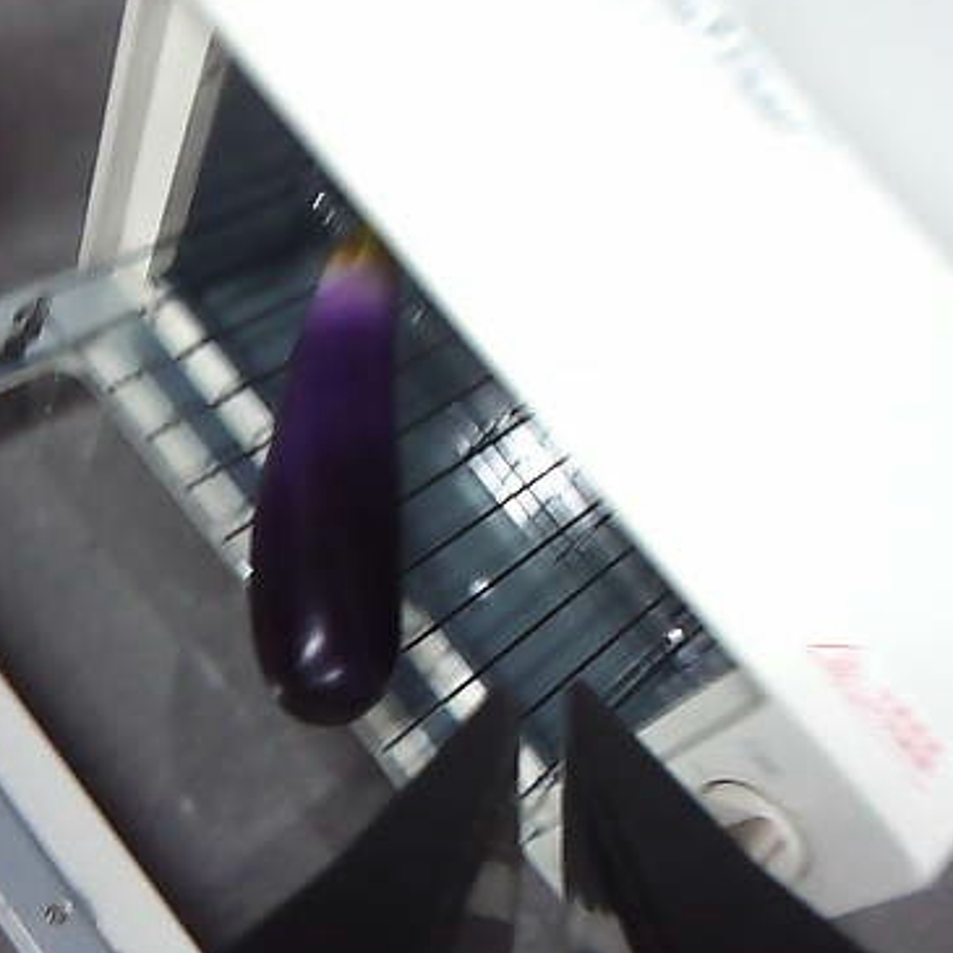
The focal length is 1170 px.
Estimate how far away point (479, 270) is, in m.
0.35
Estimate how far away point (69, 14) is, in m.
0.60
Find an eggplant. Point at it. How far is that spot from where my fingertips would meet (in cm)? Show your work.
Where the fingertips would meet: pixel (544, 722), depth ≈ 12.3 cm
Eggplant: pixel (325, 515), depth ≈ 38.0 cm
Forward = object depth - fingertip depth = 38.0 - 12.3 = 25.7 cm
Right of the fingertips ≈ -6.9 cm
Down from the fingertips ≈ -0.5 cm
Straight-line distance = √(forward² + right² + down²) = √(25.7² + (-6.9)² + (-0.5)²) = 26.6 cm
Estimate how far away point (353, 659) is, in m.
0.35
